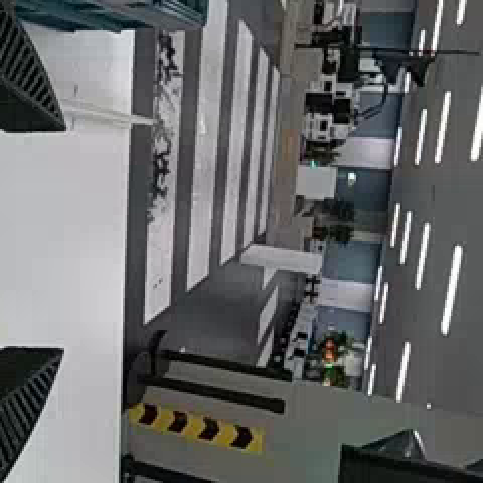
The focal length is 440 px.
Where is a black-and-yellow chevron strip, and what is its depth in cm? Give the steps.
Position in the image: (194, 427)
Edges: (129, 411), (262, 443)
Span in the image = sqrt((262 - 129)**2 + (443 - 411)**2) = 137 px
Physical span ~ 78.6 cm
Depth = focal length * physical span / span in the image = 440 * 78.6 / 137 = 252.4 cm
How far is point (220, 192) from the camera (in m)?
3.88
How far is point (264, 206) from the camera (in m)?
6.18
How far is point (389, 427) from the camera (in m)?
2.59
